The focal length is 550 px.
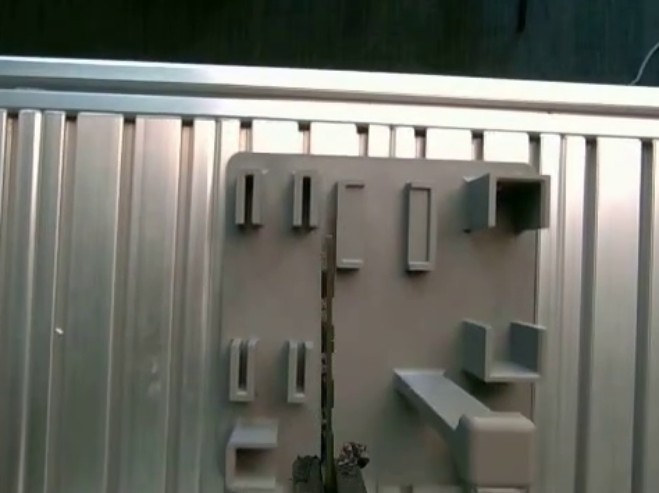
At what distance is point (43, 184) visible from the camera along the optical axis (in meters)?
0.354

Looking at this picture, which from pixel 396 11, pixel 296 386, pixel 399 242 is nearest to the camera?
pixel 296 386

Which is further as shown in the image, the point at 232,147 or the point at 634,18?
the point at 634,18

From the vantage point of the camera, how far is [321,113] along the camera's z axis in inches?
14.72

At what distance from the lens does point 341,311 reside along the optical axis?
36.5 cm

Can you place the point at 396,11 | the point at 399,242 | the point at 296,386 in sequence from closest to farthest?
the point at 296,386 → the point at 399,242 → the point at 396,11

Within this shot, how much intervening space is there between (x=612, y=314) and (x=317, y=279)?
8.04 inches

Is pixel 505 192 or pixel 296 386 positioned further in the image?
pixel 505 192

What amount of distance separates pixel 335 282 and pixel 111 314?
150 millimetres

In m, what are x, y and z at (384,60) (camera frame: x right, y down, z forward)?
(0.115, -0.396, 1.182)

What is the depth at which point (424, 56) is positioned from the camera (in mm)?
1192

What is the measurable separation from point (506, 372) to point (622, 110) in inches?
8.07

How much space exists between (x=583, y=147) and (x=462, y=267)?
121mm

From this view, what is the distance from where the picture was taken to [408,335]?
0.368 m

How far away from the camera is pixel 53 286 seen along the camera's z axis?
35.4 centimetres

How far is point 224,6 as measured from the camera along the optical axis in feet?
3.779

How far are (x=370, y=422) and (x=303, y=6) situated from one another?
102.3 cm

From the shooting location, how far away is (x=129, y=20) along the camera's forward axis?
1.132m

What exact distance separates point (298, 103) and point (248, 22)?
88.2cm

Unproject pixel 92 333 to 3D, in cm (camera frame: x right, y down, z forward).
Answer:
(-15.8, 5.8, 35.5)

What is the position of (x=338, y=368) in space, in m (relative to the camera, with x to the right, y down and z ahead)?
(0.006, 0.081, 0.365)

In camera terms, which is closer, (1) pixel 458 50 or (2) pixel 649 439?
(2) pixel 649 439

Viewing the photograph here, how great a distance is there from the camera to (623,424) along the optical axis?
387mm
